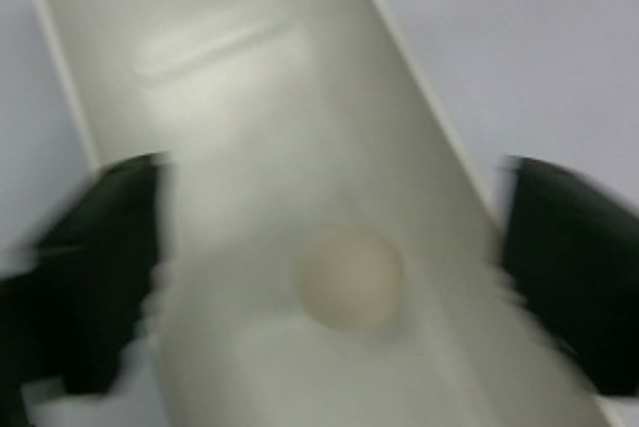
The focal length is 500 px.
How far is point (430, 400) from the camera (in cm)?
20.0
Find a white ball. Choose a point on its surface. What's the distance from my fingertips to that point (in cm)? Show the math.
Where the fingertips would meet: pixel (329, 204), depth ≈ 11.4 cm
White ball: pixel (350, 270), depth ≈ 21.6 cm
Forward = object depth − fingertip depth = 21.6 − 11.4 = 10.2 cm
Right of the fingertips ≈ 1.8 cm
Down from the fingertips ≈ 3.6 cm
Straight-line distance = √(forward² + right² + down²) = √(10.2² + 1.8² + 3.6²) = 11.0 cm
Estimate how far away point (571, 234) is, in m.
0.072
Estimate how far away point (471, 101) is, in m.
0.234
